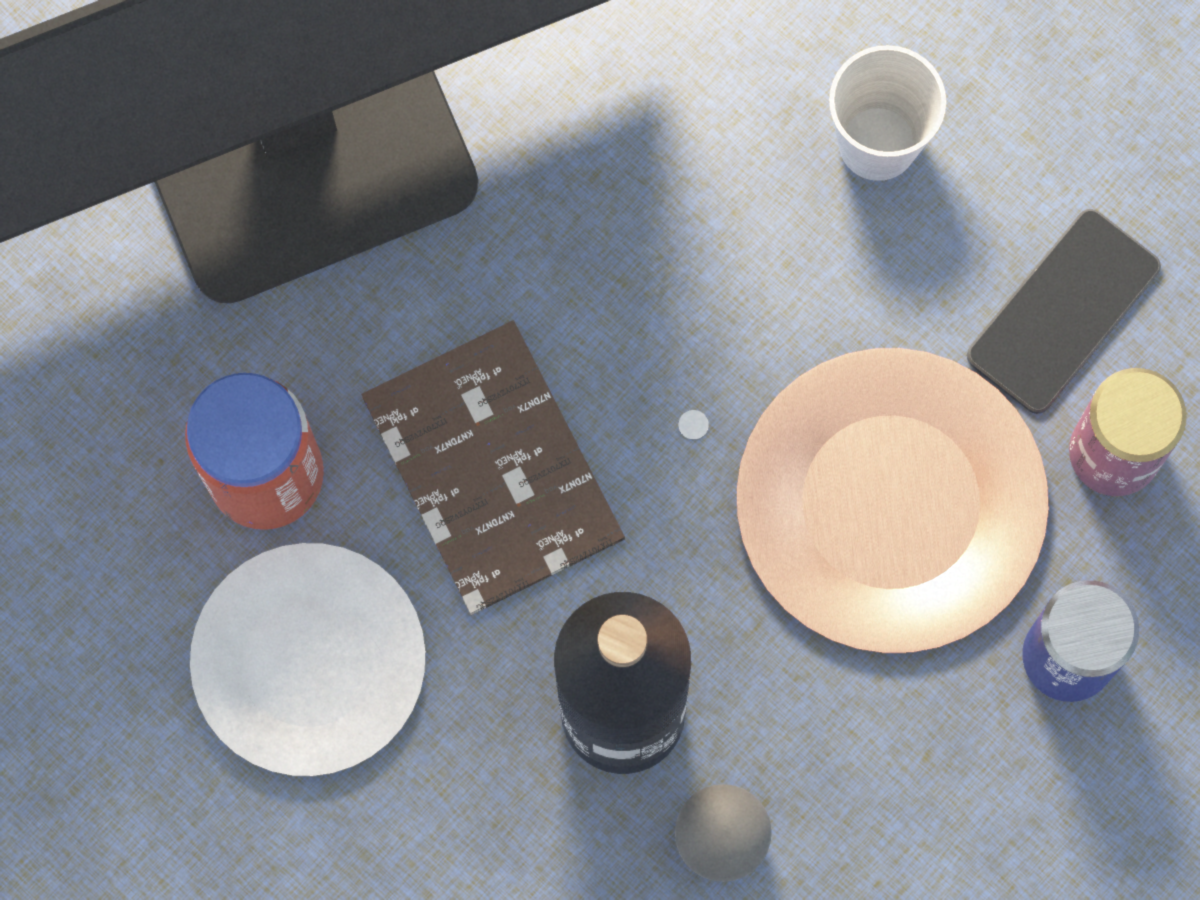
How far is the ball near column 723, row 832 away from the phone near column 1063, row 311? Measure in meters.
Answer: 0.46 metres
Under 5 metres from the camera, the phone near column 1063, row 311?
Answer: Yes
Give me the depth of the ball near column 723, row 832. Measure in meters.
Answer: 2.33 metres
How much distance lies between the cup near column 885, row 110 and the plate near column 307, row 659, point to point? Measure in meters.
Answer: 0.58 metres
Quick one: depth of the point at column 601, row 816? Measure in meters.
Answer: 2.40 metres
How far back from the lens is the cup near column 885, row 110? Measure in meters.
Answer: 2.50 metres
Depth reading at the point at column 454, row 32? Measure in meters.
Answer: 2.37 metres
